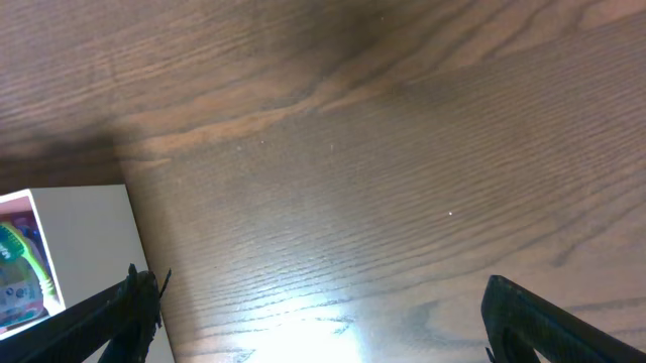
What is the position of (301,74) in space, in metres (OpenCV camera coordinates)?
(-0.016, -0.092, 0.286)

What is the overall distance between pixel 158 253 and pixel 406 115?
252 mm

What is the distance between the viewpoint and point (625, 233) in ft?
0.869

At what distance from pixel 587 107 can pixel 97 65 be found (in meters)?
0.431

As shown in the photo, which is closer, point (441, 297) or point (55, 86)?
point (441, 297)

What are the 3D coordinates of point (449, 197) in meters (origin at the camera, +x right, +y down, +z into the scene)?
(0.110, 0.015, 0.276)

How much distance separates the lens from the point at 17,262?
26.2 centimetres

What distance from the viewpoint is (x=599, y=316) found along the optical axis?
26.7cm

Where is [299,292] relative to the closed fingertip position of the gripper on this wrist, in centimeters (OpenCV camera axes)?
(-1.8, 6.4, 19.1)

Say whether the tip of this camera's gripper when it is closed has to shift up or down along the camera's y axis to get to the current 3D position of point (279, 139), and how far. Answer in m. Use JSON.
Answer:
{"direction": "up", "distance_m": 0.070}

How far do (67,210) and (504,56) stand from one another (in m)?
0.356

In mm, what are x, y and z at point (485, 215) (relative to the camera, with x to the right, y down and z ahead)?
(139, 30, 274)

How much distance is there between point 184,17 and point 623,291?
442mm

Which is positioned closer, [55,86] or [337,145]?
[337,145]

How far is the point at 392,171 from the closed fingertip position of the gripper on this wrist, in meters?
0.199

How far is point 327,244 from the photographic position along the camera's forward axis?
0.931 ft

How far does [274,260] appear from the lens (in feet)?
0.944

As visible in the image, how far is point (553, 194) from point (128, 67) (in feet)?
1.274

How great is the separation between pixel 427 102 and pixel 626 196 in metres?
0.178

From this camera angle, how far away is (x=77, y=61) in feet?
0.993

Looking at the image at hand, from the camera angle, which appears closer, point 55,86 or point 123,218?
point 123,218

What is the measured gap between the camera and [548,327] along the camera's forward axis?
69 millimetres

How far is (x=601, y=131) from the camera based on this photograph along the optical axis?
0.266m

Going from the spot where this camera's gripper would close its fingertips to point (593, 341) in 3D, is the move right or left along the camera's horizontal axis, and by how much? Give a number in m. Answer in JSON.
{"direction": "right", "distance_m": 0.051}

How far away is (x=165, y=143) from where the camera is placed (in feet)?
0.970
